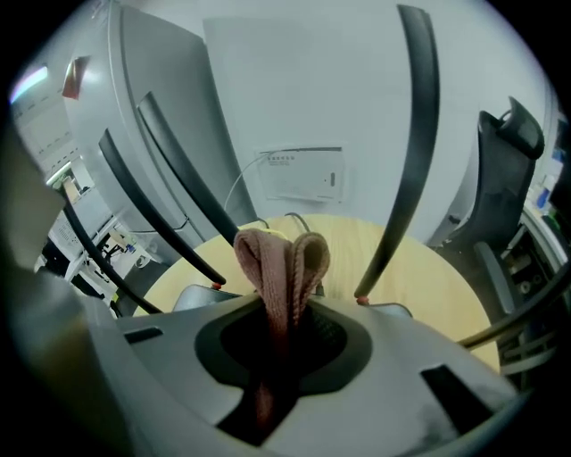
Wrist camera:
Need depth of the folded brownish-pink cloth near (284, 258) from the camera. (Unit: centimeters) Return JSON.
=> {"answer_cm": 8.4}
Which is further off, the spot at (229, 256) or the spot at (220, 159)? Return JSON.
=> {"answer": "spot at (220, 159)"}
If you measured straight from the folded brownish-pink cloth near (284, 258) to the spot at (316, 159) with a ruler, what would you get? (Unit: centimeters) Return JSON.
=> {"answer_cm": 40.8}
